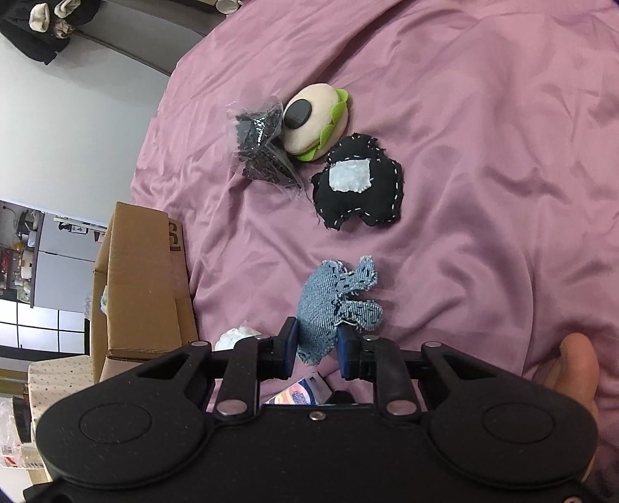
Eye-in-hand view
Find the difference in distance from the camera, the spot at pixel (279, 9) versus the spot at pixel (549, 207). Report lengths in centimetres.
18.8 cm
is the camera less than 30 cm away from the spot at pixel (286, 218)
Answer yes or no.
yes
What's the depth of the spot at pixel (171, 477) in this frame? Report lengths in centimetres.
3.3 cm
